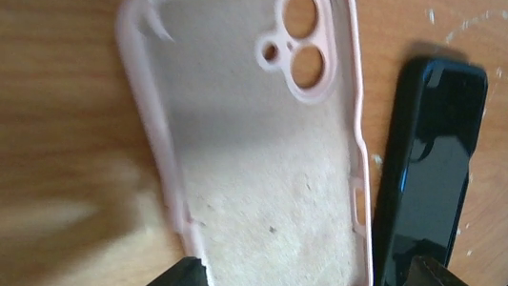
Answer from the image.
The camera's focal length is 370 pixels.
Q: Pick right or left: where is the pink case located at (261, 158) relative to the phone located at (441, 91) in the photo?
[a] right [b] left
A: [b]
Q: Toward the pink case located at (261, 158), does the phone need to move up or down in the image?
[a] up [b] down
A: [b]
